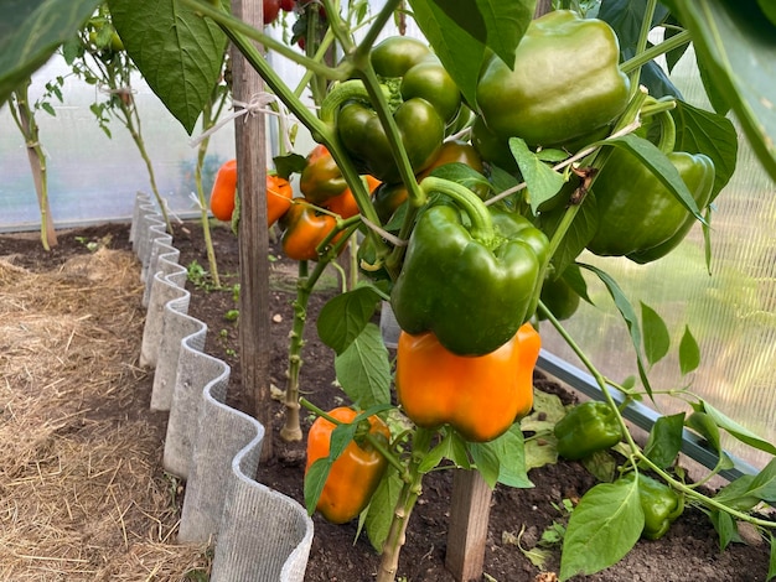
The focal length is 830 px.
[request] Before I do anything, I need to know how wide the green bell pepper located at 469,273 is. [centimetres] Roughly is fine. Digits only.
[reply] 9
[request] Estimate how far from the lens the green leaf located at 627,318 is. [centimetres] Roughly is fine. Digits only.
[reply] 63
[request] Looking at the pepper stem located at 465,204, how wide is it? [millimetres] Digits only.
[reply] 11
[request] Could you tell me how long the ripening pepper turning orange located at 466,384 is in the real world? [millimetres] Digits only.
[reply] 87
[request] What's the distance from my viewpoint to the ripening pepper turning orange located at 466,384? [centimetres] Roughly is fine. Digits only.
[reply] 52
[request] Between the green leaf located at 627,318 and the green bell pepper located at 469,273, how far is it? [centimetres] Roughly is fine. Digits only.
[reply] 22
